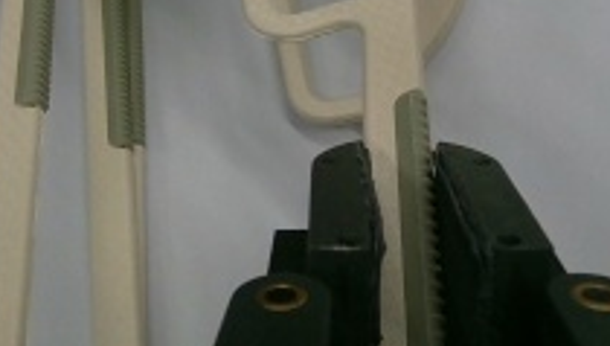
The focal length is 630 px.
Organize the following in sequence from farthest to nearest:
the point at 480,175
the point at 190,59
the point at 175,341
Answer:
the point at 190,59 → the point at 175,341 → the point at 480,175

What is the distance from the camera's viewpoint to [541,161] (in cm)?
17.7

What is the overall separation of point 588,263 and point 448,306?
0.099m

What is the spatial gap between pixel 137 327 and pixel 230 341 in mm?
103

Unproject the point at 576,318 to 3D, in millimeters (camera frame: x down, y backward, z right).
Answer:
(15, -64, 28)

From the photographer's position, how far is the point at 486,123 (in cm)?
18.3

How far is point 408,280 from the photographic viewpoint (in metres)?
0.087

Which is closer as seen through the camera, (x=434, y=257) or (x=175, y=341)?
(x=434, y=257)

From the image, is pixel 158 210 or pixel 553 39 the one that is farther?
pixel 553 39

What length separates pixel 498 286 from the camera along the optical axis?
72 millimetres

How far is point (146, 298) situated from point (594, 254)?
0.118 metres

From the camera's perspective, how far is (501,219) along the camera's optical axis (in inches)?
3.03

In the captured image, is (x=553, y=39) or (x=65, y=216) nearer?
(x=65, y=216)

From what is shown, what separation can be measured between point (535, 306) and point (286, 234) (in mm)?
34

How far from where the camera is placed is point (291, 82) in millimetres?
186

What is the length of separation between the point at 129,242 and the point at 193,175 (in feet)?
0.081

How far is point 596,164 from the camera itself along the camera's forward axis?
0.177 meters

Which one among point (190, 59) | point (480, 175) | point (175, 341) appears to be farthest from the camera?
point (190, 59)

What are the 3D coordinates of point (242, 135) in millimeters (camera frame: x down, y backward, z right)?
(-11, -183, -18)

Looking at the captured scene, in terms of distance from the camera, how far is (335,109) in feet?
0.596

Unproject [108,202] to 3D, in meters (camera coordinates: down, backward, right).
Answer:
(0.008, -0.174, -0.052)

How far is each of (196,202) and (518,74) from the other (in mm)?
104

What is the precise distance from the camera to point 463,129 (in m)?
0.182
